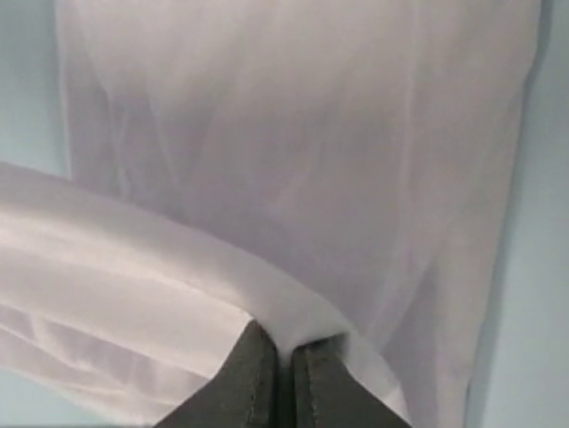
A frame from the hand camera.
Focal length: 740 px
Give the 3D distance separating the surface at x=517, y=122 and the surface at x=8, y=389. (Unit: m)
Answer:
approximately 0.361 m
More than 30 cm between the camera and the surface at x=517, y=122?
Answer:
nope
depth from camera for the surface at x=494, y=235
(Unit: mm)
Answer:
approximately 227 mm
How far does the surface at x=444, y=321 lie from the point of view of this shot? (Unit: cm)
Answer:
approximately 23.7 cm
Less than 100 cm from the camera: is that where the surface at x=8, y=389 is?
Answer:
yep
